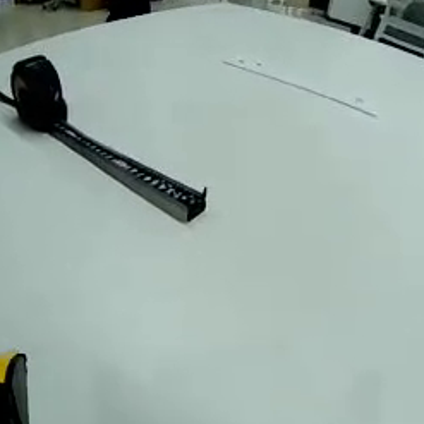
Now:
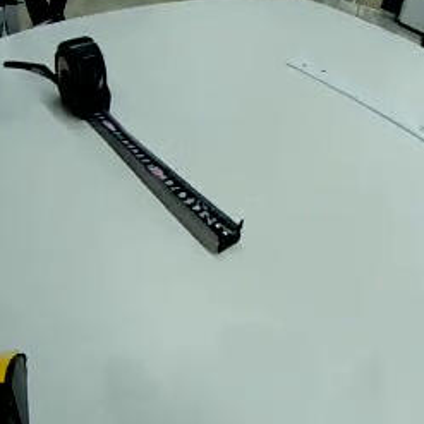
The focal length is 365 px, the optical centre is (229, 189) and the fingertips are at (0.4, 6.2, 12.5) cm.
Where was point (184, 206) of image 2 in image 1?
[150, 188]
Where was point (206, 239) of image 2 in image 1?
[175, 211]
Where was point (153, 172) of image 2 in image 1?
[117, 164]
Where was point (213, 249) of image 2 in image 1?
[183, 218]
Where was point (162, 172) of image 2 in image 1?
[125, 163]
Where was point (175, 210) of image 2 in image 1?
[142, 191]
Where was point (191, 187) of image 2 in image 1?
[154, 171]
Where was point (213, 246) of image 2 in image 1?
[182, 216]
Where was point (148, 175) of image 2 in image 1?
[112, 168]
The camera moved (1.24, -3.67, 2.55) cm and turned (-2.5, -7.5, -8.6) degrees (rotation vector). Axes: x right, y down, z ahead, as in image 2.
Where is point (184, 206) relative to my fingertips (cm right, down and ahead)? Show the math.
Match in image 1: (150, 188)
Lens distortion: small
With the camera's turn undone = (150, 188) rotated by (2.5, 7.5, 8.6) degrees = (201, 164)
Shift in y = 164 - 206 = -42 px
Pixels from centre = 164 - 189 = -25 px
Depth = (focal length × move down - pixels from centre × move ahead) / shift = (365 × (-3.67) - (-25) × 2.55) / (-42) = (-1339.55 - (-63.75)) / (-42) = -1275.8 / (-42) = 30.4 cm
Right of the camera = (x - centre x) × depth / focal length = (184 - 229) × 30.4 / 365 = -3.7 cm
Down from the camera = (y - centre y) × depth / focal length = (206 - 189) × 30.4 / 365 = 1.4 cm
Offset = (right, down, depth) - fingertips = (-3.7, 1.4, 30.4) - (0.4, 6.2, 12.5) = (-4.1, -4.8, 17.9) cm
Between the fingers? no
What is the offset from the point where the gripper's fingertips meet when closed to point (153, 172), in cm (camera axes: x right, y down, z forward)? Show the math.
Match in image 1: (117, 164)
Lens distortion: small
With the camera's turn undone = (117, 164) rotated by (2.5, 7.5, 8.6) degrees = (173, 136)
Shift in y = 136 - 172 = -36 px
Pixels from centre = 136 - 189 = -53 px
Depth = (focal length × move down - pixels from centre × move ahead) / shift = (365 × (-3.67) - (-53) × 2.55) / (-36) = (-1339.55 - (-135.15)) / (-36) = -1204.4 / (-36) = 33.5 cm
Right of the camera = (x - centre x) × depth / focal length = (153 - 229) × 33.5 / 365 = -7.0 cm
Down from the camera = (y - centre y) × depth / focal length = (172 - 189) × 33.5 / 365 = -1.6 cm
Offset = (right, down, depth) - fingertips = (-7.0, -1.6, 33.5) - (0.4, 6.2, 12.5) = (-7.4, -7.8, 21.0) cm
Between the fingers? no
